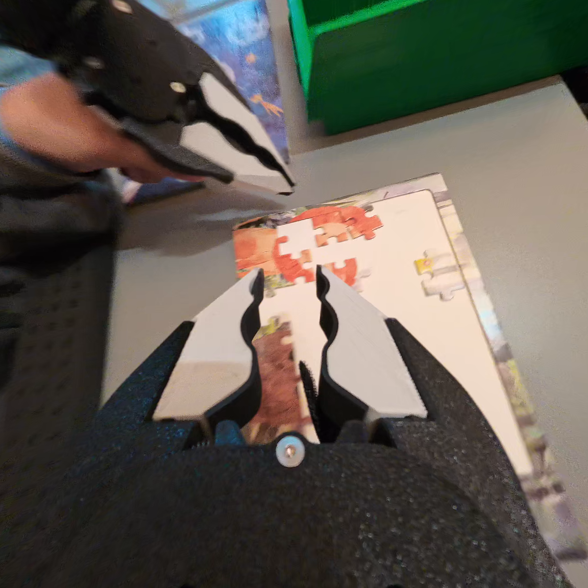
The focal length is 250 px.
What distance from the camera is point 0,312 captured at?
27.2cm

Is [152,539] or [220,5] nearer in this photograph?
[152,539]

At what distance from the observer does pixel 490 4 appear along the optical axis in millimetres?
179

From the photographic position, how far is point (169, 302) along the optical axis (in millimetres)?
262

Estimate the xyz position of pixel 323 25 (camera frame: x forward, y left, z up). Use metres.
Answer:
(0.328, -0.040, 0.357)

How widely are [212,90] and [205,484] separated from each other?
0.754 feet

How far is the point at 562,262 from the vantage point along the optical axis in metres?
0.20

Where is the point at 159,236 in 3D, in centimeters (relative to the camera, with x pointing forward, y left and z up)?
(28.8, 15.8, 6.7)

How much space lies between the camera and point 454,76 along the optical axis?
23.0 centimetres

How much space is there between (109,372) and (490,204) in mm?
405

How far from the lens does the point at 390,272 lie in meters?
0.23

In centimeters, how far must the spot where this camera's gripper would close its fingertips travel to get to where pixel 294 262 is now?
9.6

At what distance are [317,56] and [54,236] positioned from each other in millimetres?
299

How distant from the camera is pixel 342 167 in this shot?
0.875 feet

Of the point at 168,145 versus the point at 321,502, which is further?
the point at 168,145

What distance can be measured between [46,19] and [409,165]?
0.27 m

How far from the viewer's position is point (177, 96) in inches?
6.25

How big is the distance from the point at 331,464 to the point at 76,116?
24.3cm

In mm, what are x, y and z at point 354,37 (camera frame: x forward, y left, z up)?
(187, -46, 195)

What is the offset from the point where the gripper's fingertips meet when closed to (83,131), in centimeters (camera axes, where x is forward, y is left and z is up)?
(1.6, 14.2, 9.5)

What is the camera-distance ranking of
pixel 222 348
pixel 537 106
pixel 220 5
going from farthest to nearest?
pixel 220 5 → pixel 537 106 → pixel 222 348

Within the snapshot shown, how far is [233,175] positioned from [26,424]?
0.985 ft

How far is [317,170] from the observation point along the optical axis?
0.27 metres

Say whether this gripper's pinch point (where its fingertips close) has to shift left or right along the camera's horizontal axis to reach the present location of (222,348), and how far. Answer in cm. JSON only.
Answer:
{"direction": "left", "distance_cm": 2.3}

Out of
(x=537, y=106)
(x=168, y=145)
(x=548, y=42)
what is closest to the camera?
(x=168, y=145)

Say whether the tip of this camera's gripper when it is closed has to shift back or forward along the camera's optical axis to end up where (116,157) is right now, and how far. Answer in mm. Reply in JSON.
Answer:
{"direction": "forward", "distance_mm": 29}
